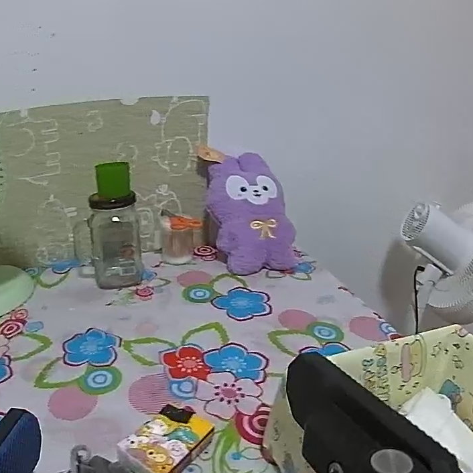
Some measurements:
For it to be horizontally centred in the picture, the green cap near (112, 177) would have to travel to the right.
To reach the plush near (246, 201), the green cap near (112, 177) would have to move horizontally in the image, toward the right.
